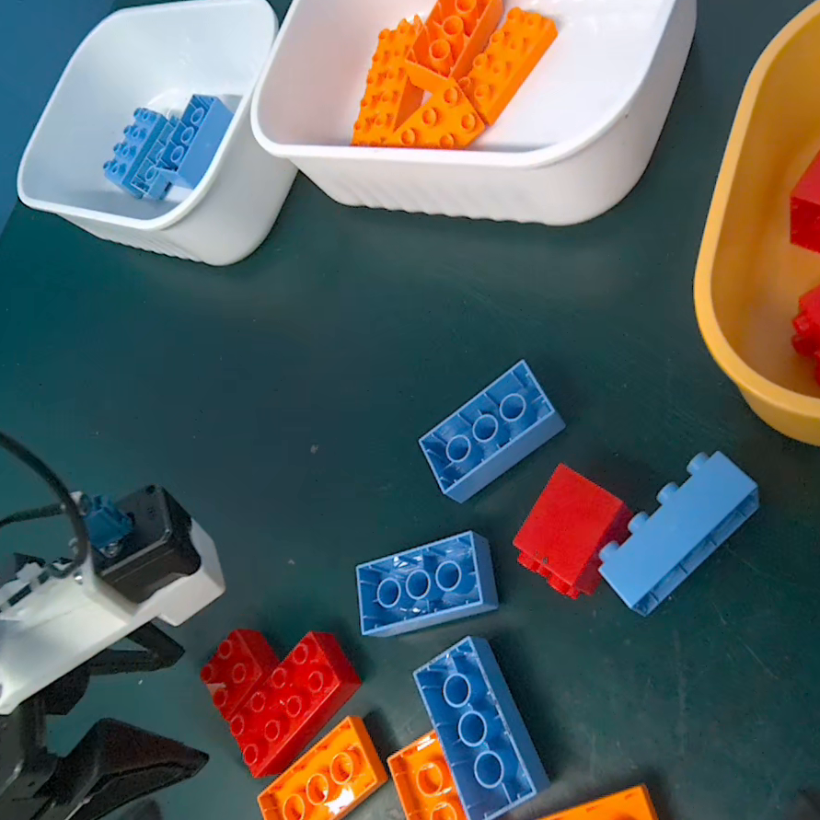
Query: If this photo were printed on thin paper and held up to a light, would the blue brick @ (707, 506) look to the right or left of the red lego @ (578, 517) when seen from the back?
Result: Left
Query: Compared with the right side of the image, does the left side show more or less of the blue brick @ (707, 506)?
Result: Less
